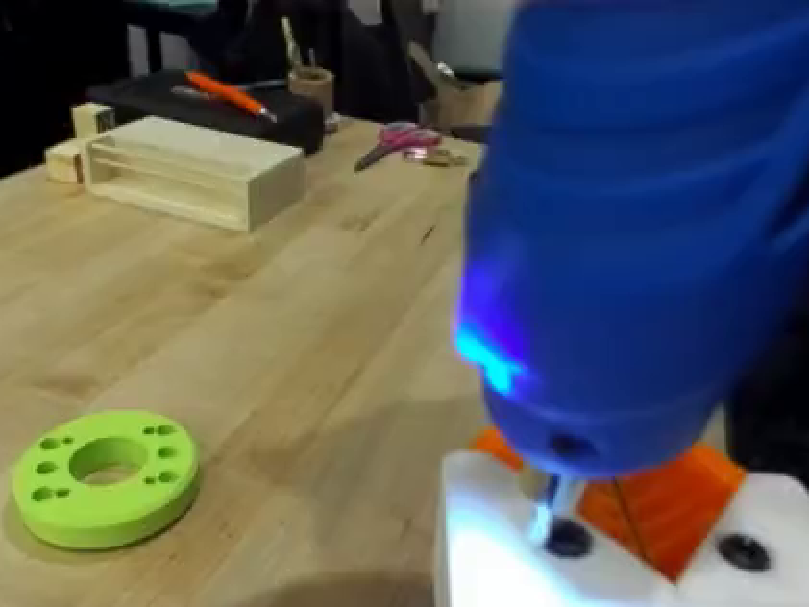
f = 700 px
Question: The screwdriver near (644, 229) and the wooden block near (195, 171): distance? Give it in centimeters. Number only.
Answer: 65.0

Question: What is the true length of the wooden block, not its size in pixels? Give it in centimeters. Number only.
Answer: 21.8

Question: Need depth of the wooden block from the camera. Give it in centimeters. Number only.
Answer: 66.2

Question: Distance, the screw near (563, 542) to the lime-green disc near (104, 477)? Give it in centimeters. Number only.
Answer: 31.8

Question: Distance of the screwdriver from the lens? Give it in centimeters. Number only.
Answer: 7.5

